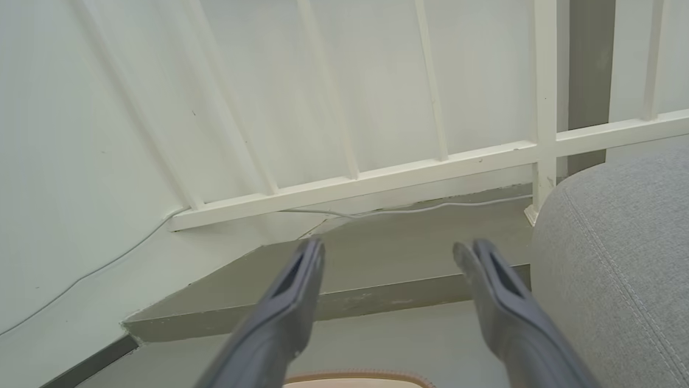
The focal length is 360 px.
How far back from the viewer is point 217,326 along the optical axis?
0.856 m

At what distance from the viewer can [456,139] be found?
0.980 meters

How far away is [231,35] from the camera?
0.959 m

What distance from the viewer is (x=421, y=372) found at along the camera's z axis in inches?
23.65

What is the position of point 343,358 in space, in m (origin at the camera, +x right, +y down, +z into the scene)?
(-0.003, 0.324, 0.684)

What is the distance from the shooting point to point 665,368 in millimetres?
202

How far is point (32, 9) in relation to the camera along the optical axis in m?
0.716

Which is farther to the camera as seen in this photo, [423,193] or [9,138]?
[423,193]

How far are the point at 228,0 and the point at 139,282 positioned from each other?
717mm

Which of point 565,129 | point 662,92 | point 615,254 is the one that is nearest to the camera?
point 615,254

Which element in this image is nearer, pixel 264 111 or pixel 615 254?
pixel 615 254

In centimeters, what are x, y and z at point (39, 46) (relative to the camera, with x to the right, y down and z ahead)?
(-57.5, -27.9, 72.8)

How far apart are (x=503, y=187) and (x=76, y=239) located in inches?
39.98

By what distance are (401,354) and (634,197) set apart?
0.475 meters

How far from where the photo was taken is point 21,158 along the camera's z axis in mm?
739

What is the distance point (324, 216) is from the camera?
1.131m

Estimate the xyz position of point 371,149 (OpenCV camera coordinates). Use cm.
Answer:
(7.7, -12.5, 103.6)

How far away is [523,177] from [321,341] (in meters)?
0.659

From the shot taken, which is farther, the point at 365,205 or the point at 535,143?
the point at 365,205

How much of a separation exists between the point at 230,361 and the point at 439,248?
0.756 meters

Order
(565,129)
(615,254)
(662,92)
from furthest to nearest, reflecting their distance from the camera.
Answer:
(565,129) → (662,92) → (615,254)

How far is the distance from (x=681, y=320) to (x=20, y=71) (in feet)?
3.365

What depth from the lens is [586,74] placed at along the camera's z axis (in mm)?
827
